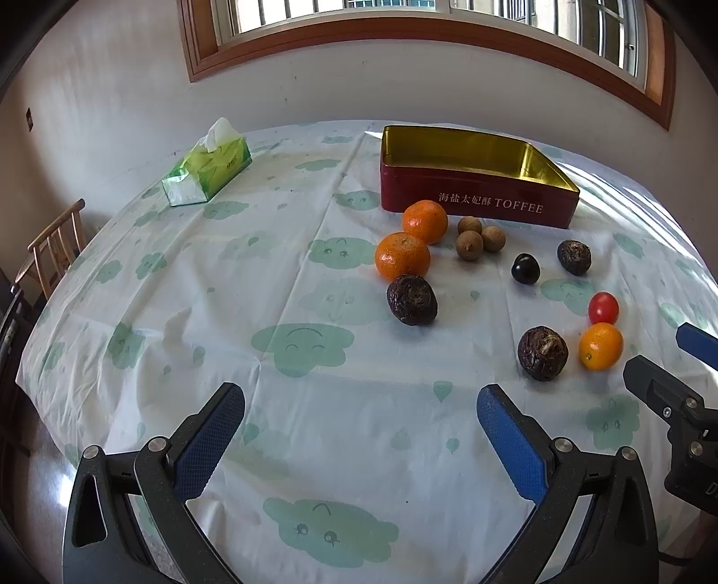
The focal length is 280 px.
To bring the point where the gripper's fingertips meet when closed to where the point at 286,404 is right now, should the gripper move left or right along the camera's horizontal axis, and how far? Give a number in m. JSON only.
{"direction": "left", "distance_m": 0.045}

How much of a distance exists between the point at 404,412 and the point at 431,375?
2.9cm

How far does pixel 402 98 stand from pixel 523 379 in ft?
2.338

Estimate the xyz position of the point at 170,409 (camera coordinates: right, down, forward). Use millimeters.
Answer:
(-133, 74, 150)

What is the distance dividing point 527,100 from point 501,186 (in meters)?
0.557

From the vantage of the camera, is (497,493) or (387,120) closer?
(497,493)

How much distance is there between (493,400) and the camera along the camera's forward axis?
95mm

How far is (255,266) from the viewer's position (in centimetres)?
23.6

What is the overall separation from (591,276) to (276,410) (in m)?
0.303

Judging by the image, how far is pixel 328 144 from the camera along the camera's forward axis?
0.439 meters

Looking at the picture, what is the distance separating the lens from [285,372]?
0.169 metres

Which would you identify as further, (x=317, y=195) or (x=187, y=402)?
(x=317, y=195)

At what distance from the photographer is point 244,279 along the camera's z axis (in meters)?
0.226

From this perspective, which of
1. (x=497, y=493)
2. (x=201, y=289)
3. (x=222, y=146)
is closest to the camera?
(x=497, y=493)

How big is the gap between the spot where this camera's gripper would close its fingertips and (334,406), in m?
0.038

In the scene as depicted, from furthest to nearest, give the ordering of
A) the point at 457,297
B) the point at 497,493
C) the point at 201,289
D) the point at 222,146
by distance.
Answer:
1. the point at 222,146
2. the point at 201,289
3. the point at 457,297
4. the point at 497,493

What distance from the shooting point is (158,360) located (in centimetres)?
17.4

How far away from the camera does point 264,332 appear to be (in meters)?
0.190

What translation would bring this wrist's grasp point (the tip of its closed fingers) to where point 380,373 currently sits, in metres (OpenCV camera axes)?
(0.013, 0.008, 0.036)

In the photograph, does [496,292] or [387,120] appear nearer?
[496,292]

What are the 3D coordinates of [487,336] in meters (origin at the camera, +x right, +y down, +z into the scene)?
(0.087, 0.023, 0.176)

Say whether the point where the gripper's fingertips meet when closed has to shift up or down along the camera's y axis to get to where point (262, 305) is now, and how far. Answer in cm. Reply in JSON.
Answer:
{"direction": "up", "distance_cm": 3.4}

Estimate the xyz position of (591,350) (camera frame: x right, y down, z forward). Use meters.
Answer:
(0.158, 0.032, 0.138)

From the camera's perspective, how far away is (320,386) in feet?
0.535

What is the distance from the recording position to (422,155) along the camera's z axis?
0.368 m

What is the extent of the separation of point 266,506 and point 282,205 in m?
0.296

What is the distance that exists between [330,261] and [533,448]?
0.204 m
